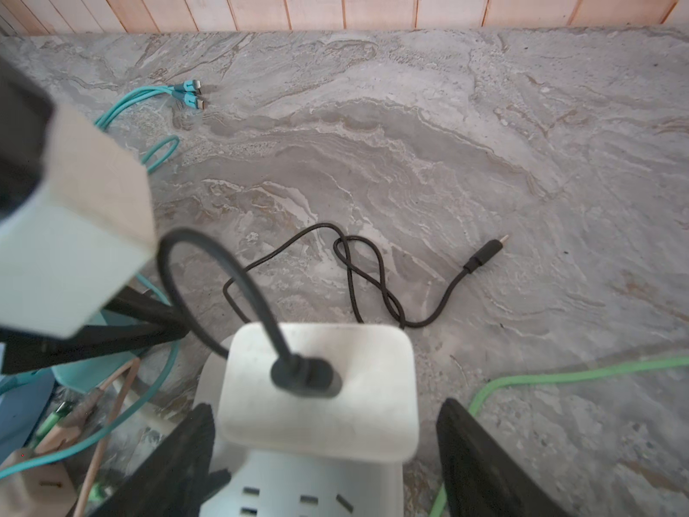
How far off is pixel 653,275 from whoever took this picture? approximately 16.7 cm
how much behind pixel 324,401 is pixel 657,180 approximately 11.1 cm
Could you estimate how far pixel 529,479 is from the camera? approximately 6.8 cm
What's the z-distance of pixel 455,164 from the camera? approximately 21.0 cm
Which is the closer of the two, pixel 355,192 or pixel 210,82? pixel 355,192
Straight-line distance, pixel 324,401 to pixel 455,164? approximately 18.4 cm
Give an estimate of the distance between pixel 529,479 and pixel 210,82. approximately 36.1 cm
